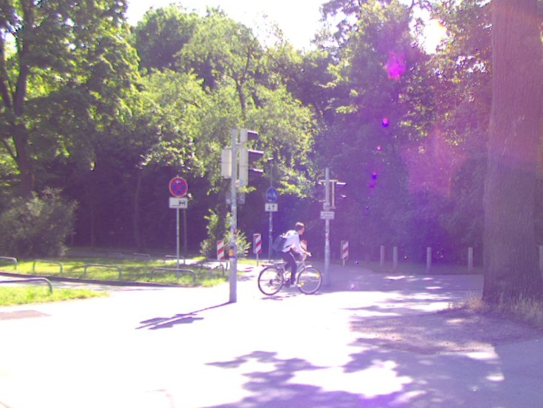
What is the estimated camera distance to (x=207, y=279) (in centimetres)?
2148

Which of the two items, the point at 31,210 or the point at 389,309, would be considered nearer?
the point at 389,309

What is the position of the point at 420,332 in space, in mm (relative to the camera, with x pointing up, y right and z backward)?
(-1673, 2034, -9008)

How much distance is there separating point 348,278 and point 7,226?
56.8 ft

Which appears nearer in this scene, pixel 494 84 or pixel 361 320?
pixel 361 320

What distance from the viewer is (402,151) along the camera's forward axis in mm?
32117

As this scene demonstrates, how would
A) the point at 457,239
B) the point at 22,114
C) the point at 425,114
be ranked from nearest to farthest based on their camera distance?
1. the point at 457,239
2. the point at 22,114
3. the point at 425,114

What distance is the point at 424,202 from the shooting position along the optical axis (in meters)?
28.7

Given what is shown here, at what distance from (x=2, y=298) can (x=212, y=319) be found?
540 centimetres

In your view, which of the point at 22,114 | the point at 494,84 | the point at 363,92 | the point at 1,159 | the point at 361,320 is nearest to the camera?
the point at 361,320

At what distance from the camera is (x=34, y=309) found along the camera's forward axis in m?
12.8

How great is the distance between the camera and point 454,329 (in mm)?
9131

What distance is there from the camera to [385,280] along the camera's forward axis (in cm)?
2130

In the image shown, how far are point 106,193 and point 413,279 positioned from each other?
39541mm

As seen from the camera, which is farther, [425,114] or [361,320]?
[425,114]

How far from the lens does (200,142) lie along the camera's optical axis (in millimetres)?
29825

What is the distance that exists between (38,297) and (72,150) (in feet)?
65.9

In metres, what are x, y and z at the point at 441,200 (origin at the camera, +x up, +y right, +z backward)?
(0.14, 7.05, -27.39)

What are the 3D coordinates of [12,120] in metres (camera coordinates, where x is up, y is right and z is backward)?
(3.63, -11.58, -32.90)

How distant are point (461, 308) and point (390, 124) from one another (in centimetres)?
2197

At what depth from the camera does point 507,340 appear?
8259 millimetres

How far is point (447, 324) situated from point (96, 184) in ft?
168

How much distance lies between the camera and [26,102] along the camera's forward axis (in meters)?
36.4
